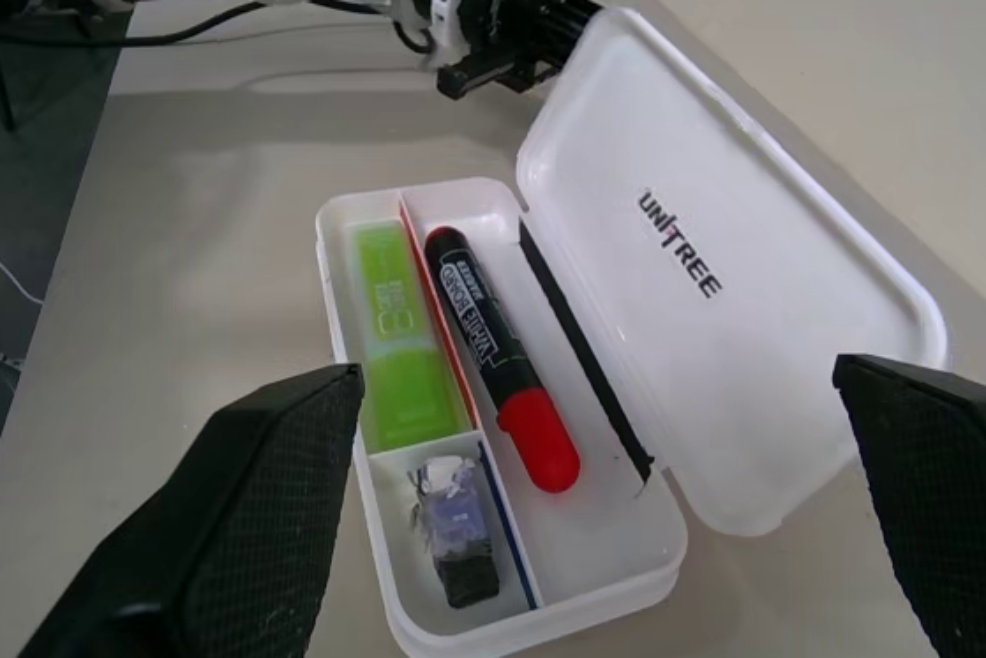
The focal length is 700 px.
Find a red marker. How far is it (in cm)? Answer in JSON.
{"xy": [526, 410], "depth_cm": 23.7}
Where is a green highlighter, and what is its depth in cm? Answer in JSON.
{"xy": [411, 406], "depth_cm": 23.3}
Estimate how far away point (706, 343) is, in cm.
22.8
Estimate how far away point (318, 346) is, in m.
0.268
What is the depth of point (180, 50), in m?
0.416
